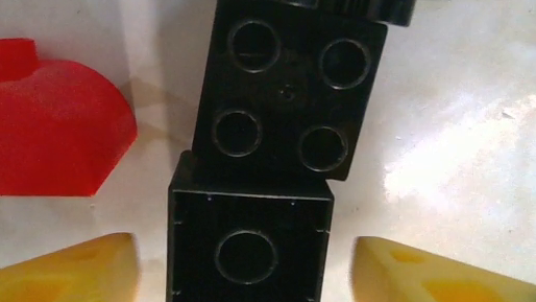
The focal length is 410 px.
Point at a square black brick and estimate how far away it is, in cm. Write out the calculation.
Position in the image: (246, 246)
Endpoints: (168, 236), (327, 245)
Size in the image = sqrt((327 - 168)^2 + (245 - 236)^2) = 159 px
Physical size: about 3.1 cm
Distance = focal length * physical size / size in the image = 410 * 3.1 / 159 = 8.0 cm
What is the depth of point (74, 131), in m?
0.072
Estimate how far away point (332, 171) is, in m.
0.080
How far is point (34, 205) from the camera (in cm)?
10.5
